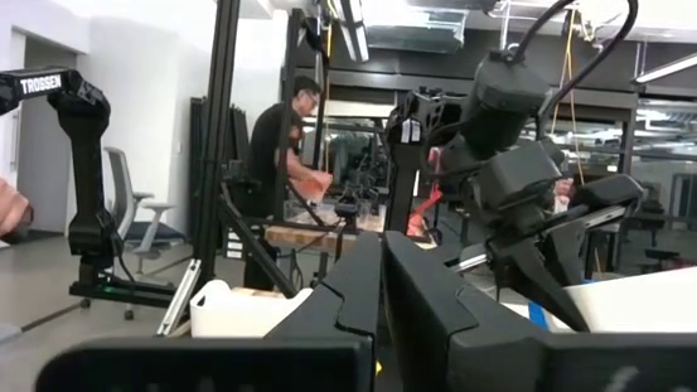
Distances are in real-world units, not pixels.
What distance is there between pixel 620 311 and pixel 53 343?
125.65 inches

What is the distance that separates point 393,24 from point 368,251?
5.160 m

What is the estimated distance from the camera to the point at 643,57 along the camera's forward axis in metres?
4.733

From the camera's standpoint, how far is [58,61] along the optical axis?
14.030 feet

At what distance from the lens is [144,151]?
426.3 centimetres

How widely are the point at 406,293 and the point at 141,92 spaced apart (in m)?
4.847

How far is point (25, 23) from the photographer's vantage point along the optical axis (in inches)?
151.14

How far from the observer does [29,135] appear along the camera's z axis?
4.258 m

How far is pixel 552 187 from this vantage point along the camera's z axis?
1.031 ft

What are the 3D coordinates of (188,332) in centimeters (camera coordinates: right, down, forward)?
(-29.2, 24.8, 75.7)

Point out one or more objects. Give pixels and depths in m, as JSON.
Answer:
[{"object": "person", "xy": [265, 139], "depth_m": 2.385}]

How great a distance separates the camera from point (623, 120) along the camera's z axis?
4.749 metres

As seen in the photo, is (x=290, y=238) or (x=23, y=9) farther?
(x=23, y=9)

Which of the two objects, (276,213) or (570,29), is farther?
(570,29)

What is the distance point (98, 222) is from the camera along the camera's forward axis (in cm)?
87.7

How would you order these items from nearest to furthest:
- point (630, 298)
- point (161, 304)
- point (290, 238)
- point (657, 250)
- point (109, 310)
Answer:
point (630, 298), point (161, 304), point (290, 238), point (109, 310), point (657, 250)

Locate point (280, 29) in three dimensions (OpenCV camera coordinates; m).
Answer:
(-0.750, -1.839, 4.495)

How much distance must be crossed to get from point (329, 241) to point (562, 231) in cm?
167.7
